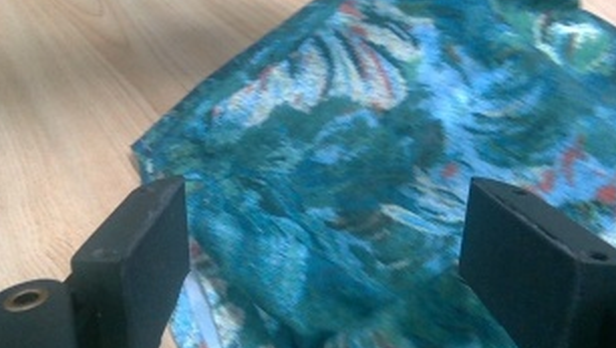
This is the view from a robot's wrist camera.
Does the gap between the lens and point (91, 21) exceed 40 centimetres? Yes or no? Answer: no
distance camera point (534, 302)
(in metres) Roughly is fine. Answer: 0.08 metres
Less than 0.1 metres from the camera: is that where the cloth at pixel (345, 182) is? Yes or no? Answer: no
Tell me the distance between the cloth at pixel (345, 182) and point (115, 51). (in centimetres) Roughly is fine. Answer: 15 centimetres
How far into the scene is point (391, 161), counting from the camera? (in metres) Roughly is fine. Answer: 0.17 metres
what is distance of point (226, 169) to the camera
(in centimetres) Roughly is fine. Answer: 17 centimetres
